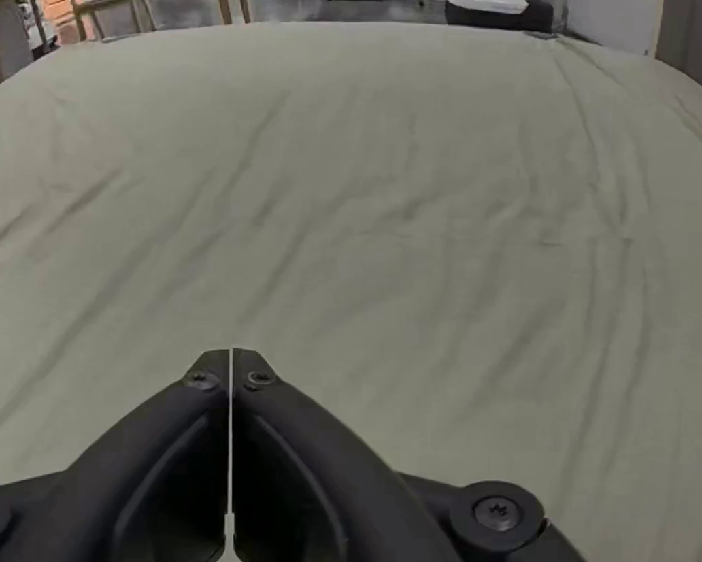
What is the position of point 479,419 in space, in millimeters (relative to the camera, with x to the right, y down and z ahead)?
(87, 91, 242)

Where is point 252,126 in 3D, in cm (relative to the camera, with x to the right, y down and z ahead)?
(-12.3, -19.9, 46.1)

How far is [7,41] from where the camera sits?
140.6cm

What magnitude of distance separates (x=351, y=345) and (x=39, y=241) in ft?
1.059

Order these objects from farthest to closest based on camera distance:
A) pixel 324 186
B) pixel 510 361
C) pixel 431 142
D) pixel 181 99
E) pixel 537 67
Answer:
pixel 537 67
pixel 181 99
pixel 431 142
pixel 324 186
pixel 510 361

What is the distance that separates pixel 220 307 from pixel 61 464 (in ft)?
0.531

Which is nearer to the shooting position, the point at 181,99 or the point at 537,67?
the point at 181,99

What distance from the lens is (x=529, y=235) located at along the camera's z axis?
353 mm

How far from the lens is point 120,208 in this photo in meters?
0.344

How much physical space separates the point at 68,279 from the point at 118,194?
12.7 cm

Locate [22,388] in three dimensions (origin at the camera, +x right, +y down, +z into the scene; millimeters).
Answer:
(-227, 96, 207)

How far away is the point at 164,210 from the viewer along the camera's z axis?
0.347 meters

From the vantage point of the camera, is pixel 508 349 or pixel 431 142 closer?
pixel 508 349

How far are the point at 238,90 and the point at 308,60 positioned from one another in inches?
7.15

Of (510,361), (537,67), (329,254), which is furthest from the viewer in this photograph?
(537,67)

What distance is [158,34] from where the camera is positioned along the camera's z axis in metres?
0.849

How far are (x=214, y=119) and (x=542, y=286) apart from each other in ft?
1.476

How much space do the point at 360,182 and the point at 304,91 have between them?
248 millimetres

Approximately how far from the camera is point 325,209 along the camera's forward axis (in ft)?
1.189

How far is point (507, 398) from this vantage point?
252 millimetres

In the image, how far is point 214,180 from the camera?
382mm

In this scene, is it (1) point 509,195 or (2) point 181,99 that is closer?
(1) point 509,195

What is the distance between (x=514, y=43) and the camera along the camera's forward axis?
791 mm
